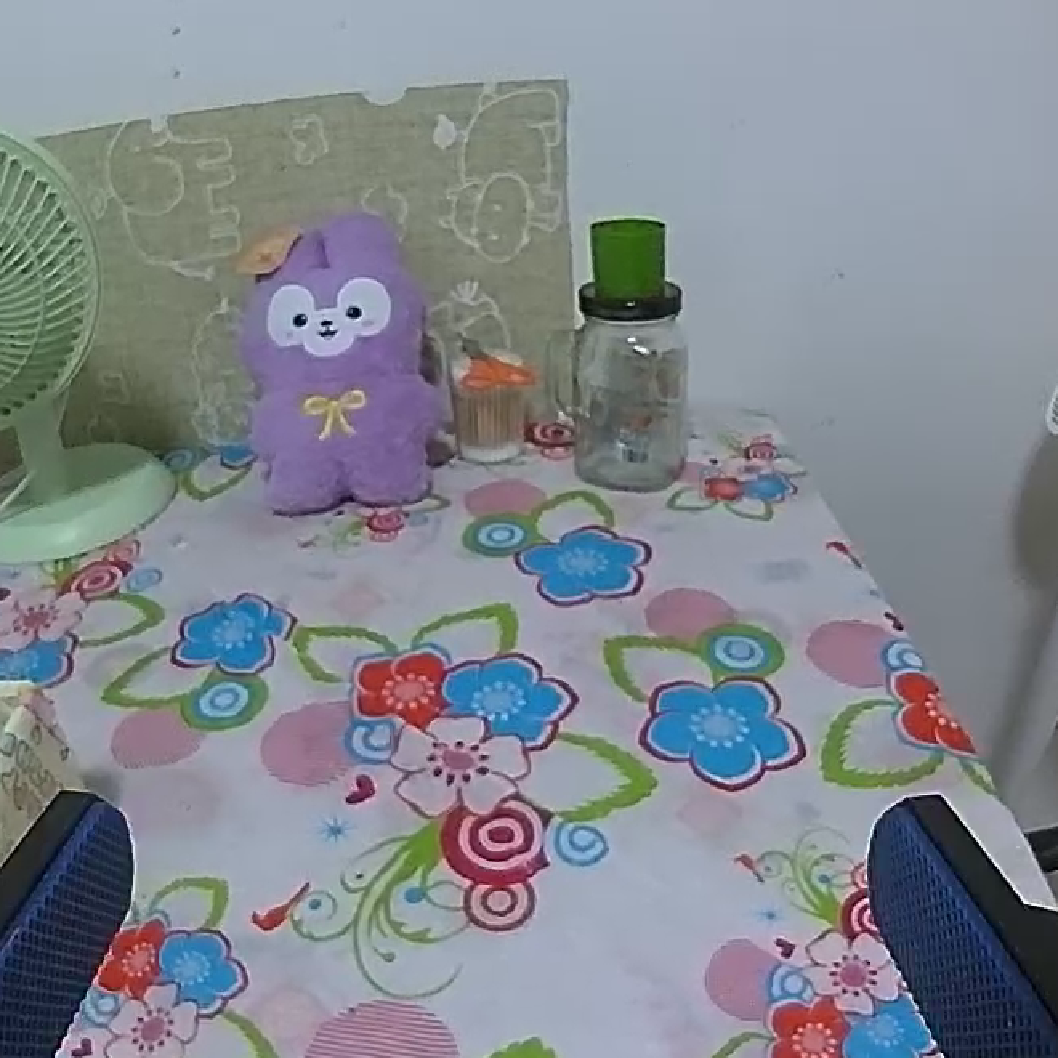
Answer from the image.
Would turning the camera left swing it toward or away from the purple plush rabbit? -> Toward.
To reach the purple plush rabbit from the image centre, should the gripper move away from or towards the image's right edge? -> Away from.
